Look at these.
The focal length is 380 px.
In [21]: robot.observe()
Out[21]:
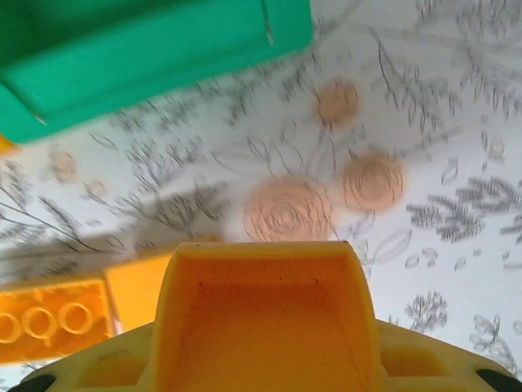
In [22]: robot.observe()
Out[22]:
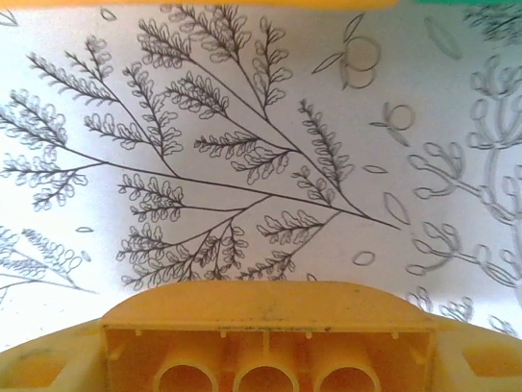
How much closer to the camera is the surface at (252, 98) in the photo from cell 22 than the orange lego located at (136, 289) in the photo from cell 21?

1.6 inches.

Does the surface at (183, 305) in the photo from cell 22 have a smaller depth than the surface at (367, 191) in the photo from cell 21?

Yes.

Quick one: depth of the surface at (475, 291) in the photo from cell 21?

6.7 inches.

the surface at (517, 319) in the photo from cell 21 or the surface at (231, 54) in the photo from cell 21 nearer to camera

The surface at (231, 54) in the photo from cell 21.

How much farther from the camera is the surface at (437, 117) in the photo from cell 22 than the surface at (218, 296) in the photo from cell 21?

1.5 inches.

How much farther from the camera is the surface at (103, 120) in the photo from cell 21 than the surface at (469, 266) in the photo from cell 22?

2.4 inches.

